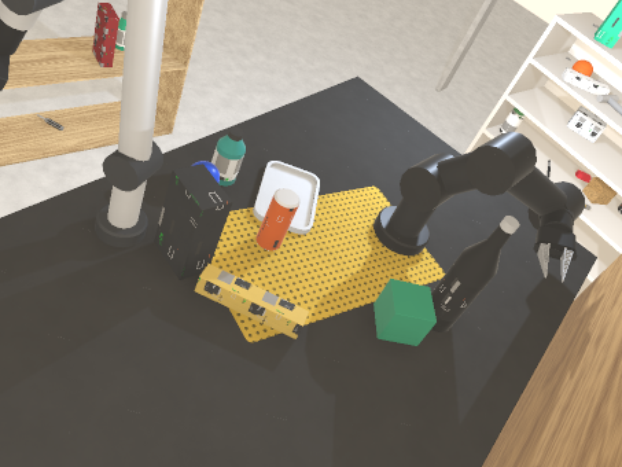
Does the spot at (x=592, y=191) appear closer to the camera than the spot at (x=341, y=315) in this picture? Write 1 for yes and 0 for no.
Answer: 0
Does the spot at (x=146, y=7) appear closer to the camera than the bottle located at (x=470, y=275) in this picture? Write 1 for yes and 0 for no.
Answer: 1
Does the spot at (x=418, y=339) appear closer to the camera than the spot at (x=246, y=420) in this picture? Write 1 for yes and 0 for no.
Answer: 0
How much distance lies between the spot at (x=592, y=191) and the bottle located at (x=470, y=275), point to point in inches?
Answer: 58.4
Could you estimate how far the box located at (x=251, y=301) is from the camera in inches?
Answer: 42.4
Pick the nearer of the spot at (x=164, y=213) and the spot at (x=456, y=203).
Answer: spot at (x=164, y=213)
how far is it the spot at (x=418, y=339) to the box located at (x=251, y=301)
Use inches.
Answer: 13.5
